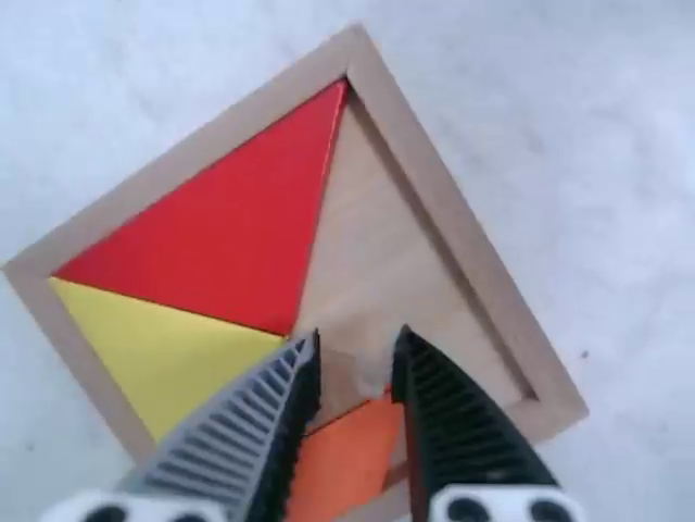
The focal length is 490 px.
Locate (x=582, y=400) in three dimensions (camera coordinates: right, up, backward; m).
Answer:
(0.063, -0.037, -0.132)

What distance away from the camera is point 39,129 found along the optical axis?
0.452 ft

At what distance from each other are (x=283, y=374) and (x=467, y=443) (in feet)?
0.140

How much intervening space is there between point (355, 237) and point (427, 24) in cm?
5.8

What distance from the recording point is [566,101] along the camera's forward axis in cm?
12.8

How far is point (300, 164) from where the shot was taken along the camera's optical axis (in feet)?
0.413

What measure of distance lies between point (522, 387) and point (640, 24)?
3.91 inches

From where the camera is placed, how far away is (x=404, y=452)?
0.459 ft

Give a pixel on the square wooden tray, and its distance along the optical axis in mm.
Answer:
(430, 181), 125 mm

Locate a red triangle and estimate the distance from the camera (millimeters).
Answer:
[228, 218], 129 millimeters

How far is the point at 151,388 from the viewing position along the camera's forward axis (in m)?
0.137

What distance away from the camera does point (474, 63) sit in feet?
0.420

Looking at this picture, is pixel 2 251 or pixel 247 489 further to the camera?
pixel 2 251

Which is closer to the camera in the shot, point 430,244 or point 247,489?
point 247,489

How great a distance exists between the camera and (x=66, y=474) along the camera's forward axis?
15.2 centimetres

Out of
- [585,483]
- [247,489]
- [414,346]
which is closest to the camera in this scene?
[247,489]

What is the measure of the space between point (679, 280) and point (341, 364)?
0.309 feet

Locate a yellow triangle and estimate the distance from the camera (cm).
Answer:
(153,347), 13.5 cm

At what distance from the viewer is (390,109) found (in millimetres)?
123

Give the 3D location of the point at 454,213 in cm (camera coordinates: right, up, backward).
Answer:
(2.7, 1.2, -12.6)
